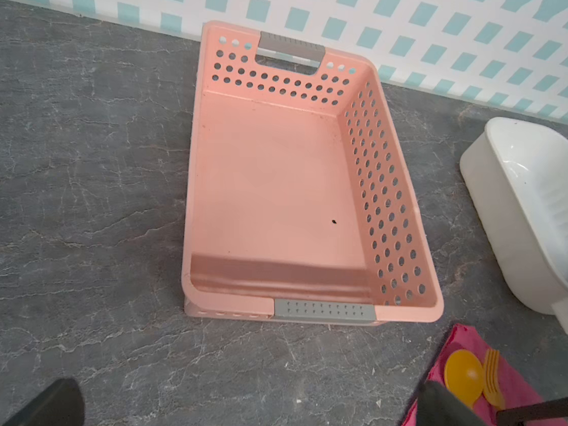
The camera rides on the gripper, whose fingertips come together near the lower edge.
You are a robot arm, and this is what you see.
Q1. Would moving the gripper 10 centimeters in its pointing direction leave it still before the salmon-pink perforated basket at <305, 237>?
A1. yes

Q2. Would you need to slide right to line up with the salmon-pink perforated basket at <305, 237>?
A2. yes

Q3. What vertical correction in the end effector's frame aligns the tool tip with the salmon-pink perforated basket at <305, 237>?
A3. 10.5 centimeters down

